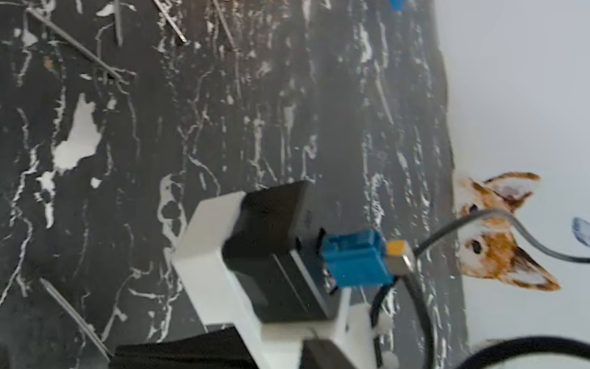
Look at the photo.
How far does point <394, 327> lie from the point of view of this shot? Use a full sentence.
The distance between the lens and point <394, 327> is 57.9 centimetres.
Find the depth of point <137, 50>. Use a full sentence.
Point <137, 50> has a depth from the camera of 28.3 centimetres.
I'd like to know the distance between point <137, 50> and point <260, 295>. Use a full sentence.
The real-world distance between point <137, 50> and point <260, 295> is approximately 17.5 centimetres.
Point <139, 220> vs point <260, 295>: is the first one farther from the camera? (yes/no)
Yes.
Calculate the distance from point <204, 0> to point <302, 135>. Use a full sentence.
A straight line from point <204, 0> to point <302, 135> would be 15.2 centimetres long.
